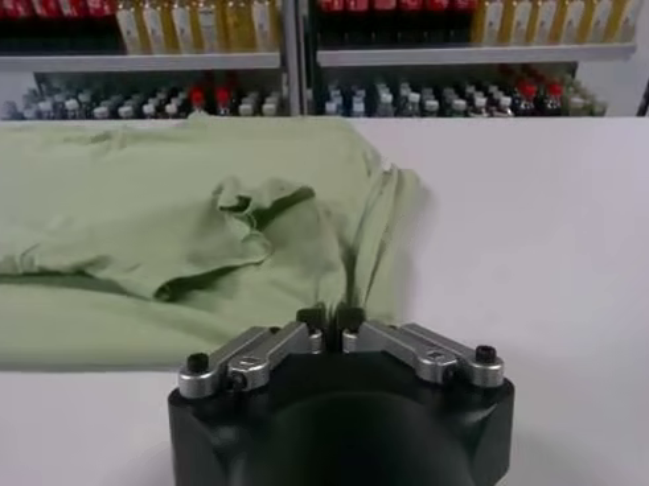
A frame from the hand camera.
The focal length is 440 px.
Query: Which one is less deep in the scene, the surface at (401, 73) or the surface at (337, 134)?
Result: surface at (337, 134)
Query: is the surface at (611, 21) more distant from the lens than the surface at (604, 184)
Result: yes
Query: Camera-to-surface at (538, 365) range, in meters?
Result: 0.199
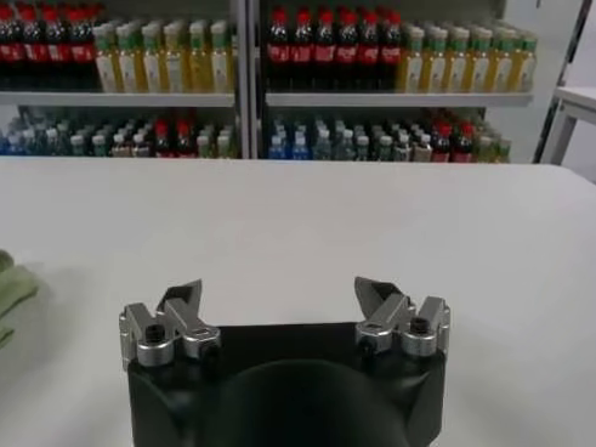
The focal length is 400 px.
Query: Which one is less deep in the scene, the surface at (120, 81) or the surface at (452, 108)?
Result: surface at (120, 81)
Query: is the surface at (431, 34) more distant from the lens than the surface at (22, 299)
Result: yes
Query: Camera-to-surface at (268, 238) range, in meters?
Result: 0.388
